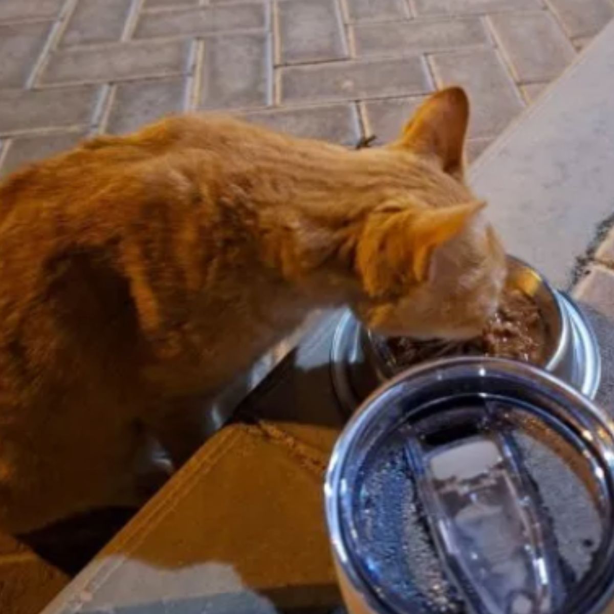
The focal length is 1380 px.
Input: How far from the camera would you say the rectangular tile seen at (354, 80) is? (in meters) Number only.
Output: 1.66
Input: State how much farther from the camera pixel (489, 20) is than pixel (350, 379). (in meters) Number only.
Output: 0.65
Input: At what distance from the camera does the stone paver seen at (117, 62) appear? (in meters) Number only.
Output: 1.75
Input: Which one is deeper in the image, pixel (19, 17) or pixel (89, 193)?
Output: pixel (19, 17)
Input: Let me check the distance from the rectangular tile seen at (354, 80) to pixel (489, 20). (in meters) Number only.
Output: 0.21
